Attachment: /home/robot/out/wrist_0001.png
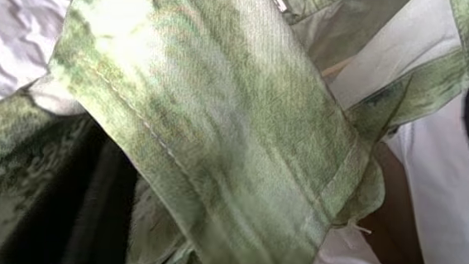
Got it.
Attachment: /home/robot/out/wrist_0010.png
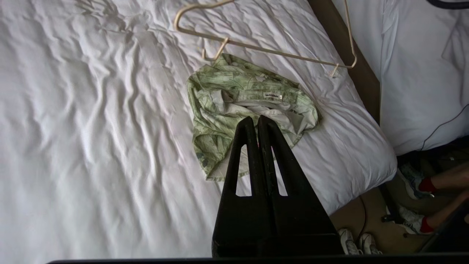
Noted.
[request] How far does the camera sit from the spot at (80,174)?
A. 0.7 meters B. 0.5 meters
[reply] B
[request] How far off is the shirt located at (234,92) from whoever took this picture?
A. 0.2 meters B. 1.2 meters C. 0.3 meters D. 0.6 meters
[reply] D
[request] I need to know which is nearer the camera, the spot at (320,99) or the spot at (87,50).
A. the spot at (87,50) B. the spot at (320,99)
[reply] A
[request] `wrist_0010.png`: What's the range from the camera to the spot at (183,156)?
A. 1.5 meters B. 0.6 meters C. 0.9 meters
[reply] B
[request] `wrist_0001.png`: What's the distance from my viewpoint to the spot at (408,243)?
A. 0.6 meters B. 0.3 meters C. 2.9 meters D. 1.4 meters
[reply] D
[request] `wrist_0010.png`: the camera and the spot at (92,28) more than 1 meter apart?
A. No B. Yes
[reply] A
